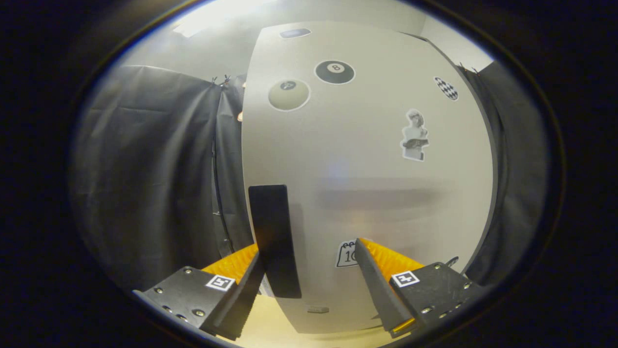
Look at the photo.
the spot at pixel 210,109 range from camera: 24.9 inches
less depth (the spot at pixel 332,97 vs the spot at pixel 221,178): The spot at pixel 332,97
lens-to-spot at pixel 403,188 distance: 5.5 inches
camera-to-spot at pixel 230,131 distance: 24.0 inches
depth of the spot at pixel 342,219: 5.4 inches
